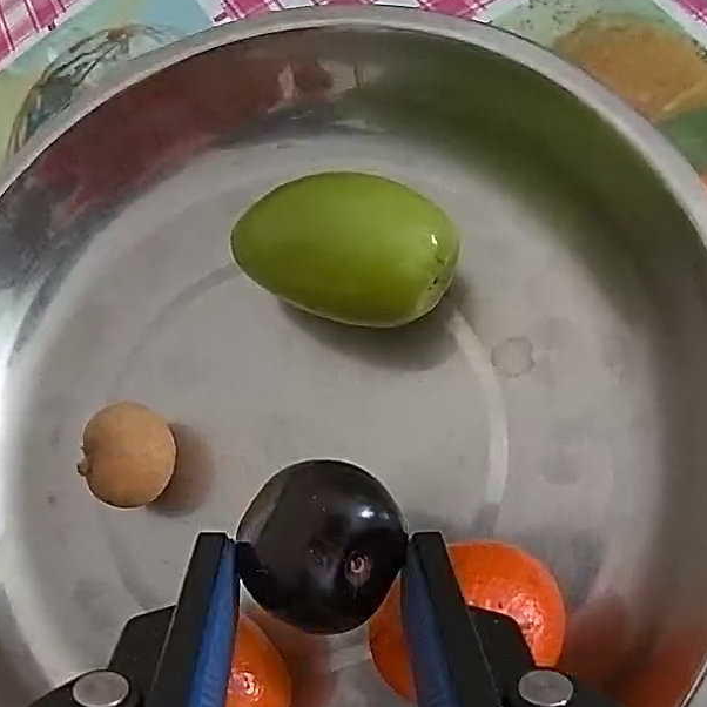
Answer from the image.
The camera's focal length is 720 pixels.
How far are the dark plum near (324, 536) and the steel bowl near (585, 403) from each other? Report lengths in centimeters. 8.4 cm.
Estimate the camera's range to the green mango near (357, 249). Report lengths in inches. 6.3 in.
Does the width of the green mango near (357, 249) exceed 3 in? No.
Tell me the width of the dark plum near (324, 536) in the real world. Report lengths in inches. 1.1 in.
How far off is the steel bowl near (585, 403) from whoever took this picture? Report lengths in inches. 6.5 in.
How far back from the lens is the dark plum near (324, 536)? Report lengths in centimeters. 11.4 cm.
